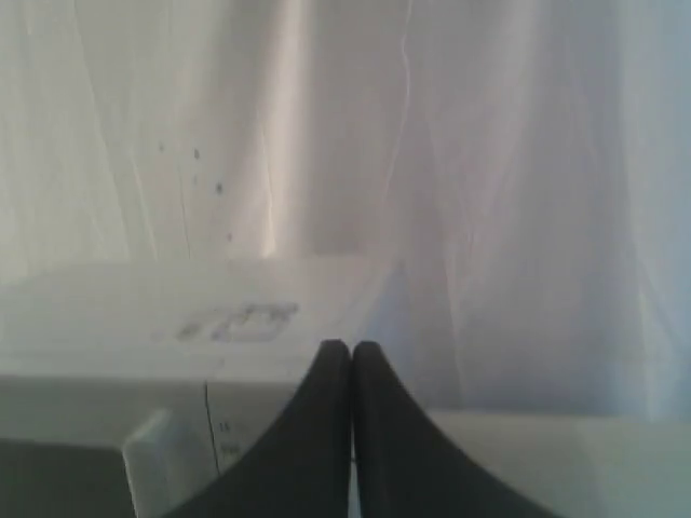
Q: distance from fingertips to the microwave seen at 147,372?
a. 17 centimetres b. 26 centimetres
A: b. 26 centimetres
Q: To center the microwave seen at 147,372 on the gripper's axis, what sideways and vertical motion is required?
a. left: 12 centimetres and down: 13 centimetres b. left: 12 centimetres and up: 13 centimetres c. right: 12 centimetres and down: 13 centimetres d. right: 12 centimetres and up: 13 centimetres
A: a. left: 12 centimetres and down: 13 centimetres
